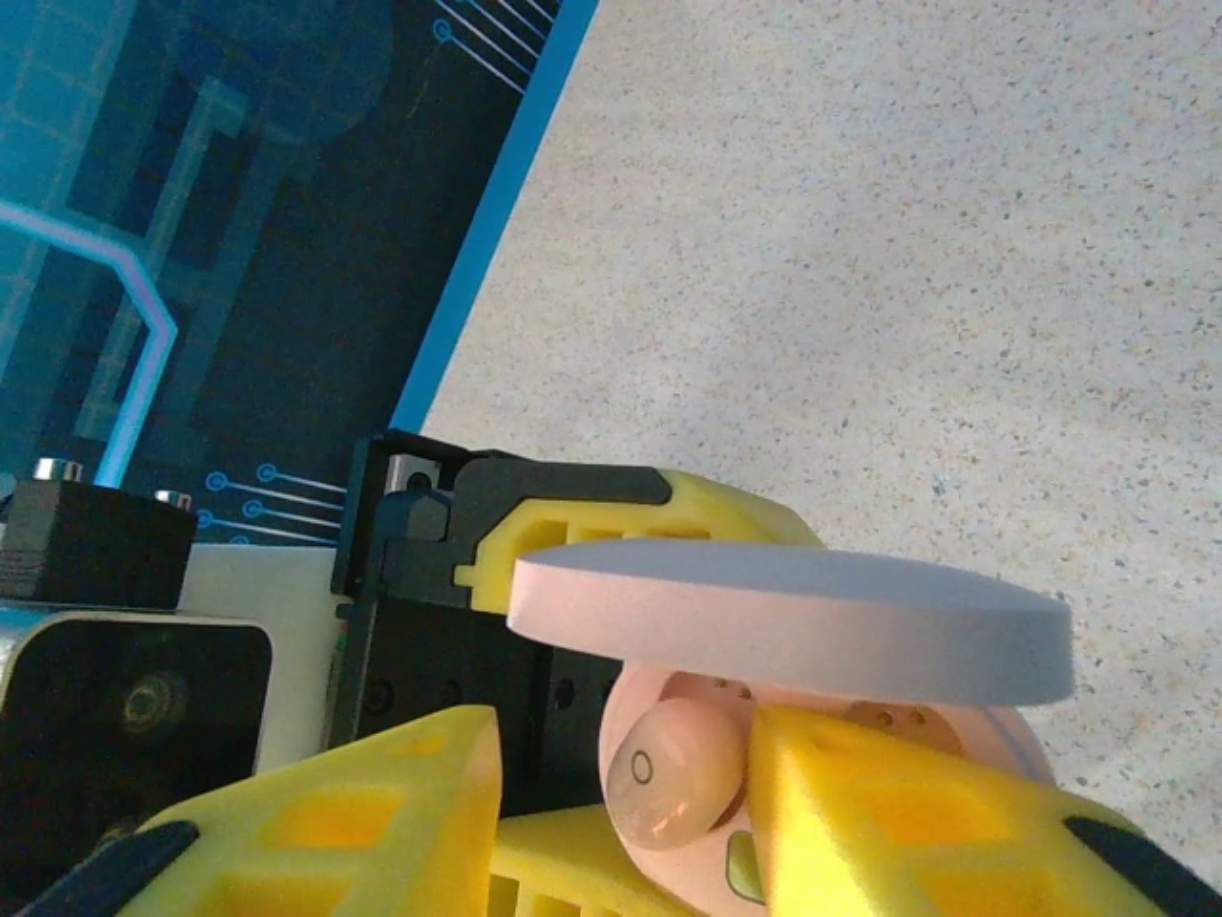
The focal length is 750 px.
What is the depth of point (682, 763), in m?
0.10
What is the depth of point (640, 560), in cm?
7.9
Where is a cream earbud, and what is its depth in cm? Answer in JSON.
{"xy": [676, 772], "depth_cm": 9.9}
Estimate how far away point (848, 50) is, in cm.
46.6
